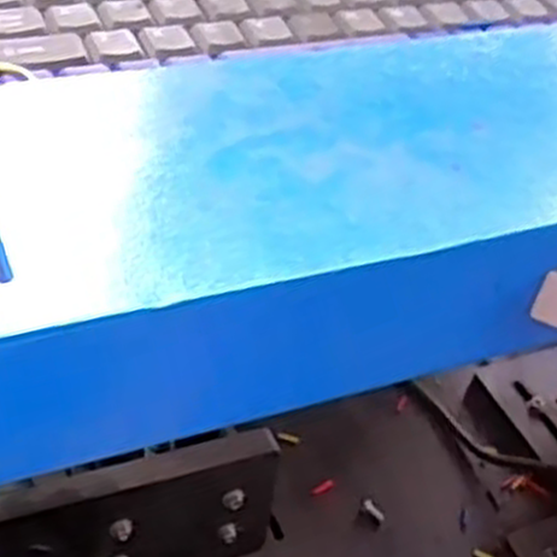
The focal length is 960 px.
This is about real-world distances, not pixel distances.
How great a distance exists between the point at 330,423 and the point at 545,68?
39.7 centimetres

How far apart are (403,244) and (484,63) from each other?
0.082m

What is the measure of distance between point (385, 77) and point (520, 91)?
4.5 cm

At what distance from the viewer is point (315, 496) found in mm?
620

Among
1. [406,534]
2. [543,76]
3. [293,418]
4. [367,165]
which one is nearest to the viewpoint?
[367,165]

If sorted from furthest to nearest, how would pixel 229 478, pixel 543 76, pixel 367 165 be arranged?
pixel 229 478 → pixel 543 76 → pixel 367 165

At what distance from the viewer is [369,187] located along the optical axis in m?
0.261

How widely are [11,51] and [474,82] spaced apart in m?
0.150

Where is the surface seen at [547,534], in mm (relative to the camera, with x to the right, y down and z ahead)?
(171, 162, 605)

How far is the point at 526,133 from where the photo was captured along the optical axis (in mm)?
287

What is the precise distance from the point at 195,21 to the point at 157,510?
0.811ft

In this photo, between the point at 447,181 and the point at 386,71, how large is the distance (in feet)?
0.176

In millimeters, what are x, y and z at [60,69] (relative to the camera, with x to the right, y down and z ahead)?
(-71, -68, 316)

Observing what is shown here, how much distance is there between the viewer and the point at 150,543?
48.6 cm

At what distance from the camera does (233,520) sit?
1.674 feet

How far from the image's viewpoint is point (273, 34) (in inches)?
13.87

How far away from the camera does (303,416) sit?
669 millimetres

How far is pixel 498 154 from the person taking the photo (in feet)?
0.901

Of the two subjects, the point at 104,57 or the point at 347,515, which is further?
the point at 347,515

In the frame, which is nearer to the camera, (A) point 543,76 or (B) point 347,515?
(A) point 543,76

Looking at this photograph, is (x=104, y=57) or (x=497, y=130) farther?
(x=104, y=57)

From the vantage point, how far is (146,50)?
1.083ft

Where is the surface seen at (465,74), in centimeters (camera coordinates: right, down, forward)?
(5.9, -6.4, 30.4)
